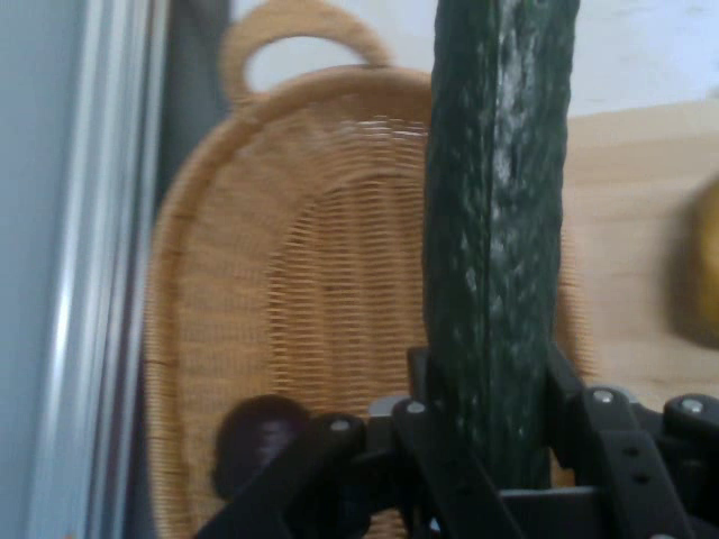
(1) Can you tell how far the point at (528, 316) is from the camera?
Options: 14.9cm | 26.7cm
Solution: 14.9cm
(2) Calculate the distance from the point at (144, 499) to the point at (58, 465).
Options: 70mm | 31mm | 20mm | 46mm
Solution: 70mm
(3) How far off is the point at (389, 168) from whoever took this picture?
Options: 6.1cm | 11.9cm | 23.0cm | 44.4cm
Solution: 44.4cm
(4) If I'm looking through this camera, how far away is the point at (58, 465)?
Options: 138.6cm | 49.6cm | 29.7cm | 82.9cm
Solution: 49.6cm
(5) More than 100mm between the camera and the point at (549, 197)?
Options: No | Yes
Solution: Yes
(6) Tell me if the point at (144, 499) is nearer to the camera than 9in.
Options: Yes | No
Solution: No
